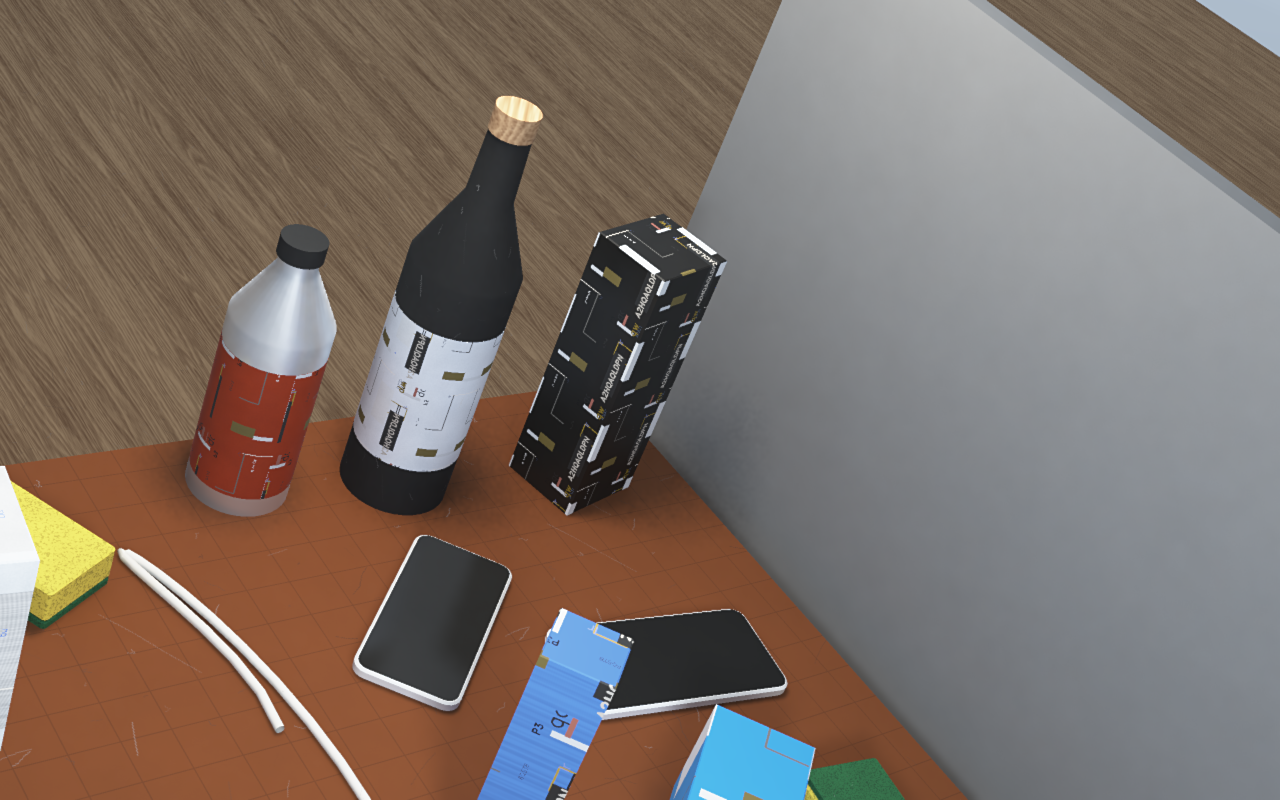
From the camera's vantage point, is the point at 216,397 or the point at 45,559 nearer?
the point at 45,559

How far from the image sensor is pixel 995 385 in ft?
3.864

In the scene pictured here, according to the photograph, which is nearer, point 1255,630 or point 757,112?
point 1255,630

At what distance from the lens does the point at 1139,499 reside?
1102 mm

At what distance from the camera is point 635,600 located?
4.039ft

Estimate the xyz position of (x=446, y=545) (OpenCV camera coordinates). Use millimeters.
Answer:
(-131, 98, 1196)

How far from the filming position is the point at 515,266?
44.66 inches

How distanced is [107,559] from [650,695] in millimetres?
350

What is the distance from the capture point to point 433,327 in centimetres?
113.2

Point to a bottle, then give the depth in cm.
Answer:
(264, 381), 110.0 cm

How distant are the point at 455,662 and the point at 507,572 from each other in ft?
0.334

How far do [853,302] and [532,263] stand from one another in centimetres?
158.8

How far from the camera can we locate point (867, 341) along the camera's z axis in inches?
49.63

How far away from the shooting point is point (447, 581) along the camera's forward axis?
1.168 m

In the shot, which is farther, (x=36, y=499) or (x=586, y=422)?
(x=586, y=422)

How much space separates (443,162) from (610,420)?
5.964ft

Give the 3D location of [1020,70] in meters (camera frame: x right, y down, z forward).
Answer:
(0.243, -0.211, 1.133)

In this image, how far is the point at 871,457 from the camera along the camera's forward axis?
50.02 inches
